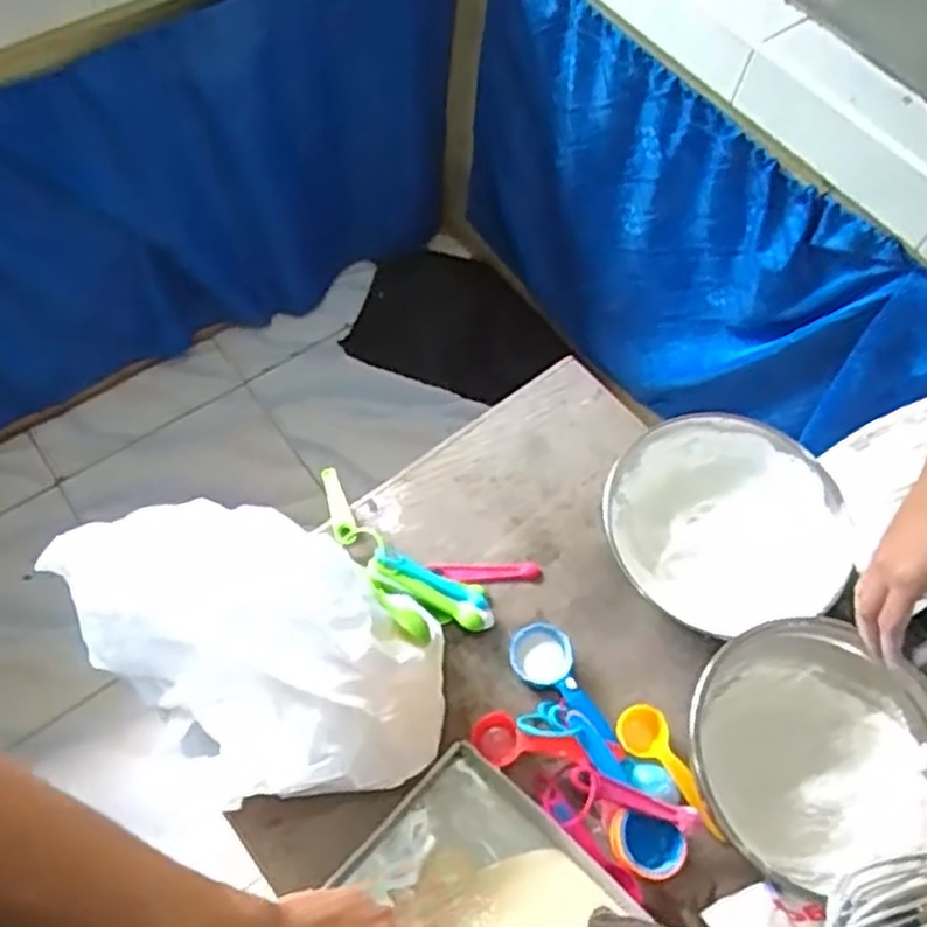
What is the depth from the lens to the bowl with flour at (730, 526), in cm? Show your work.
Edge pixels: (603, 526), (855, 526)
Real size across the line of sight ≈ 26.2 cm
Size in the image = 855 − 603 = 252 px
Focal length ≈ 870 px
Distance from the camera = focal length × real size ÷ size in the image = 870 × 26.2 ÷ 252 = 90.5 cm
